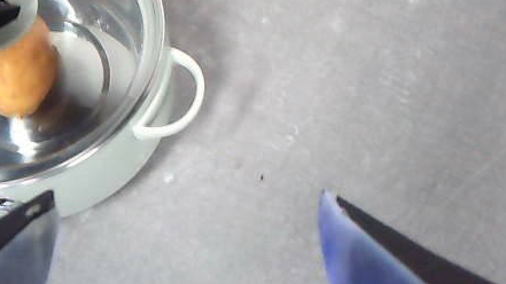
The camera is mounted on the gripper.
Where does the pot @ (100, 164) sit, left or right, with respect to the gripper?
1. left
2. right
1. left

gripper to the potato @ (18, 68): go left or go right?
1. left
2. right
1. left

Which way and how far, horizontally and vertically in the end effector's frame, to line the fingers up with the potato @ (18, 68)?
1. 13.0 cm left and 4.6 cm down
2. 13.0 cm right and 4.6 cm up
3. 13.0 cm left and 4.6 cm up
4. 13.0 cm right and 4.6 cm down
1. 13.0 cm left and 4.6 cm down

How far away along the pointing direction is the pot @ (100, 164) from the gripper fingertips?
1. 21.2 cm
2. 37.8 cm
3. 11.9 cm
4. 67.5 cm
1. 21.2 cm

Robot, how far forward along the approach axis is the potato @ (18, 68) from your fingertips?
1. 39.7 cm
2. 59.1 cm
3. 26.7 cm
3. 26.7 cm

